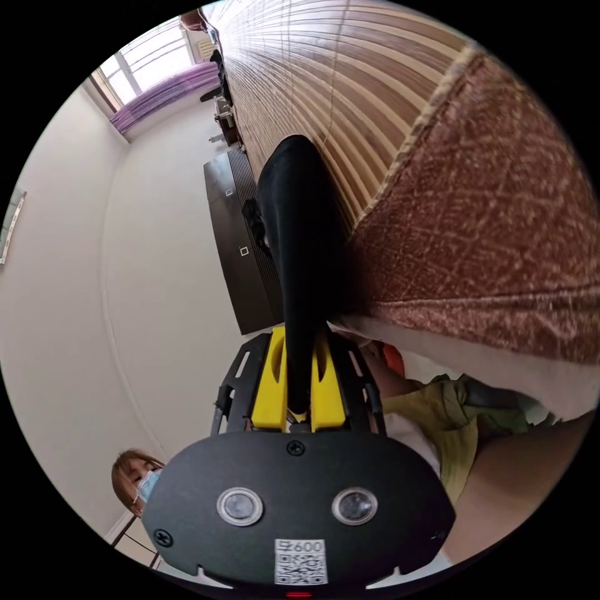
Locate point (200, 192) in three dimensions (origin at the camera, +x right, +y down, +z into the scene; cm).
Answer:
(-138.9, -167.5, 191.4)

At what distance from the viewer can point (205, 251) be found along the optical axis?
191.6 cm

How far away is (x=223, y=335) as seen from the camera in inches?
74.85

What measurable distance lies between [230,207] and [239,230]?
1.275 ft

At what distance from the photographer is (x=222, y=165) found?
74.60 inches

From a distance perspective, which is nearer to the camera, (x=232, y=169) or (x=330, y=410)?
(x=330, y=410)

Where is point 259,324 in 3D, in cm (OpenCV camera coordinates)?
(-43.3, 15.4, 192.9)

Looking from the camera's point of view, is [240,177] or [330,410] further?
[240,177]

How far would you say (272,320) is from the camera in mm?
1907

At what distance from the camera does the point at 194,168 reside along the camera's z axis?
75.68 inches

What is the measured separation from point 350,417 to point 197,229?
2.529 metres

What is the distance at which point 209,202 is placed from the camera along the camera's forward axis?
1.938 m

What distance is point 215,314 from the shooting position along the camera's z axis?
1.906 metres

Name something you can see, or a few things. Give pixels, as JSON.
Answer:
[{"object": "sweatpants", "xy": [300, 237]}, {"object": "bystander", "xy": [134, 481]}]

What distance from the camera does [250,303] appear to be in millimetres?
1925

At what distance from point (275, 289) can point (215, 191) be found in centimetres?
165.9
